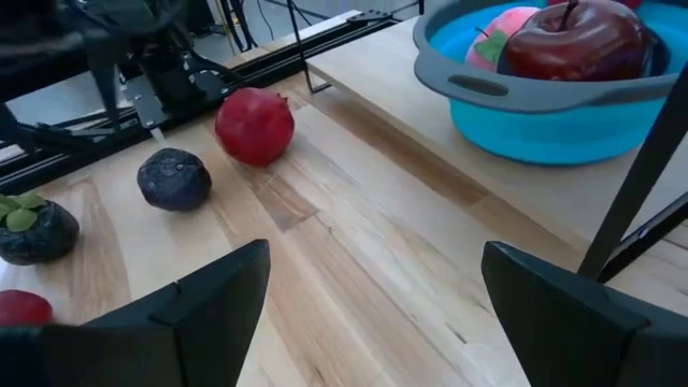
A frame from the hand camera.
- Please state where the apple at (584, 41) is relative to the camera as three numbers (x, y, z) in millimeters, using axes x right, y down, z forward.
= (128, -83, 186)
